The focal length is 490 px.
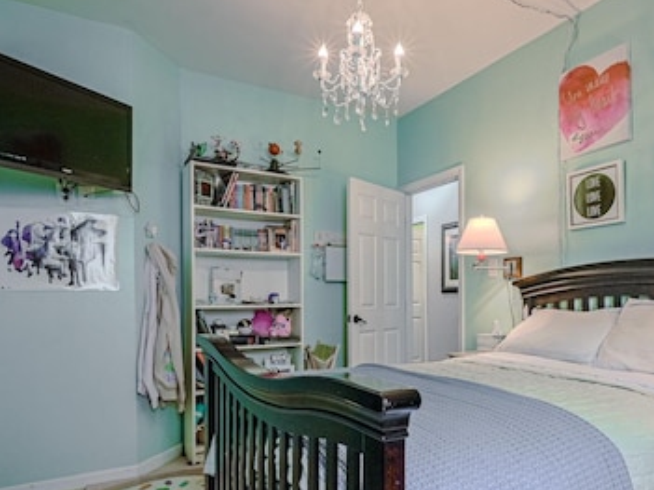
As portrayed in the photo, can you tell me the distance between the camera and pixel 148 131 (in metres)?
3.56

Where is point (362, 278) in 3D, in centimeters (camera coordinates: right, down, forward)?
(33, 31, 416)

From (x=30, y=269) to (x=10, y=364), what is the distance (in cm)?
56

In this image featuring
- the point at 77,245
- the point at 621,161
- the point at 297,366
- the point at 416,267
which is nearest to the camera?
the point at 621,161

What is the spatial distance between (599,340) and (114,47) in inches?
132

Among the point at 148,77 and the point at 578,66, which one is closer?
the point at 578,66

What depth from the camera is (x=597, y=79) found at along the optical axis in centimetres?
284

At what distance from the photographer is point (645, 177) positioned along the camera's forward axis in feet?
8.35

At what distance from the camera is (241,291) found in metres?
3.96

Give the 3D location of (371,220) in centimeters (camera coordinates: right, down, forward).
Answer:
(42, -19, 430)

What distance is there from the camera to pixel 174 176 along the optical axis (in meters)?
3.81

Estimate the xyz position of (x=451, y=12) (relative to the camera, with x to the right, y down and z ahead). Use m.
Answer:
(0.77, -1.38, 3.04)

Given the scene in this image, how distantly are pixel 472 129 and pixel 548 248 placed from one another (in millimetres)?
1218

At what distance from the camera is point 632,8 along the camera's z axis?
268cm

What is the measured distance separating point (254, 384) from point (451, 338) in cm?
430

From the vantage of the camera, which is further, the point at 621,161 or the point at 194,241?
the point at 194,241

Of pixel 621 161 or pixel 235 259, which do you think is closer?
pixel 621 161

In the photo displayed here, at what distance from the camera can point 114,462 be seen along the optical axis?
308cm

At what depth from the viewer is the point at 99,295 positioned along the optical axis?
320 centimetres

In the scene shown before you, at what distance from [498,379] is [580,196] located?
159 cm

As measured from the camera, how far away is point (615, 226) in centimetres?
266

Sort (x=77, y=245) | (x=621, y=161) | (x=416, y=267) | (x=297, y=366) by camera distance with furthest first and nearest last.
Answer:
(x=416, y=267), (x=297, y=366), (x=77, y=245), (x=621, y=161)

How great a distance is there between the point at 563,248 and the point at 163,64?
3041 mm
